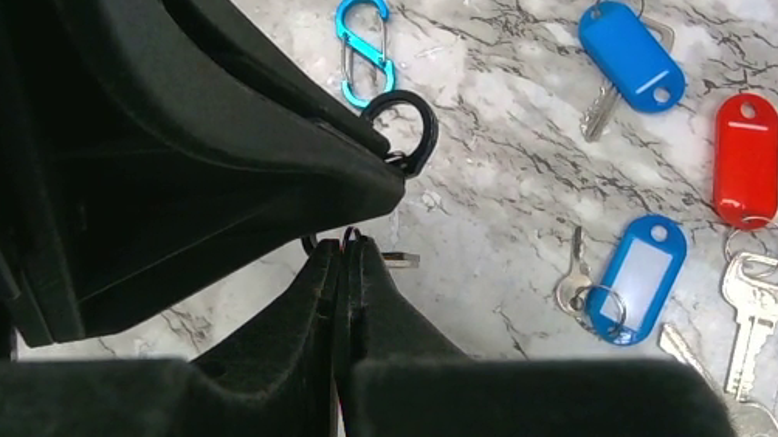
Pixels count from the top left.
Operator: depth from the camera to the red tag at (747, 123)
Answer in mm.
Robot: Seen from the camera, the red tag at (747, 123) lies at a depth of 214 millimeters.
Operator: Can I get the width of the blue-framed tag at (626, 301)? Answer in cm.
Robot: To fit around the blue-framed tag at (626, 301), the fingers should spread 2.2 centimeters.
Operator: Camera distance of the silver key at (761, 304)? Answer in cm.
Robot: Along the camera's viewing axis, the silver key at (761, 304) is 20.7 centimeters out.
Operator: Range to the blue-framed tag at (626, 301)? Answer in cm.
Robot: Along the camera's viewing axis, the blue-framed tag at (626, 301) is 21.3 centimeters out.
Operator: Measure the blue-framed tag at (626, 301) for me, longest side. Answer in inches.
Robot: At its longest, the blue-framed tag at (626, 301) measures roughly 1.9 inches.
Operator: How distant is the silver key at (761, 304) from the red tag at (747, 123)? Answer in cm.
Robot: distance from the red tag at (747, 123) to the silver key at (761, 304) is roughly 6.3 centimeters
